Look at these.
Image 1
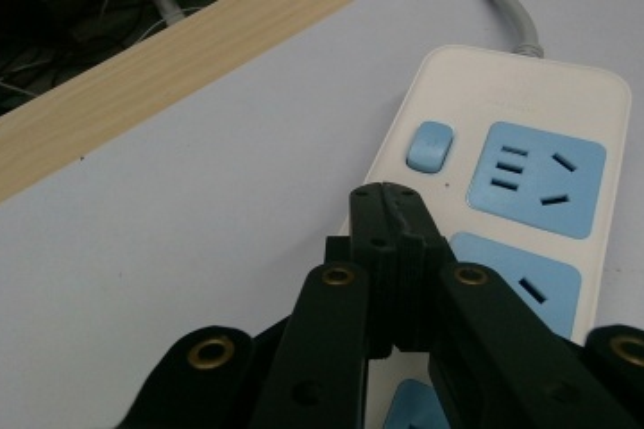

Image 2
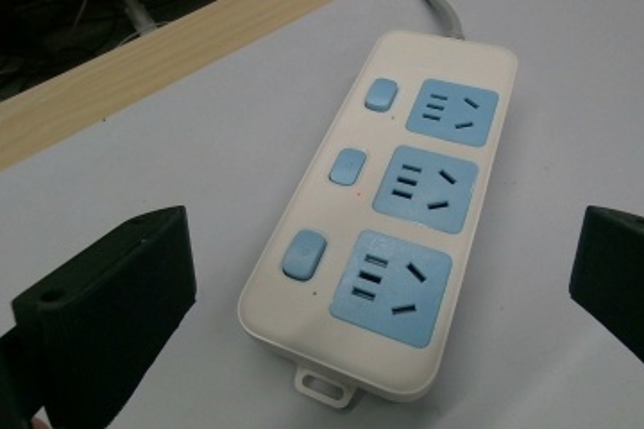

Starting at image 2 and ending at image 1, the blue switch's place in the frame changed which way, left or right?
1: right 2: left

1

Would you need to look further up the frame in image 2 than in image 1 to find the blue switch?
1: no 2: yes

1

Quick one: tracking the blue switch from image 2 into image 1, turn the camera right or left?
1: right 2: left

1

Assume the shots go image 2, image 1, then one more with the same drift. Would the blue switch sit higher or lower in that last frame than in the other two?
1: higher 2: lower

1

